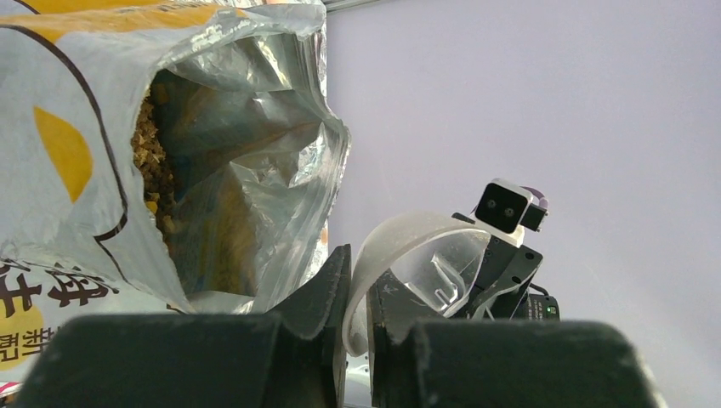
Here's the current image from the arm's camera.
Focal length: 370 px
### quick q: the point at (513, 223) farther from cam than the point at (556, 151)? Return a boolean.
False

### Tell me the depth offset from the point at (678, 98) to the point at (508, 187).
-35.4 cm

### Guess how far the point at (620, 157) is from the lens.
72.6 cm

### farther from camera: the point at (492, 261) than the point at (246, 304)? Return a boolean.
True

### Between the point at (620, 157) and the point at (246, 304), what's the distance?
80.5 cm

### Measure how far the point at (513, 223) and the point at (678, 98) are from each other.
62.9 cm

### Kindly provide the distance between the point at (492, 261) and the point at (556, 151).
56.0 cm

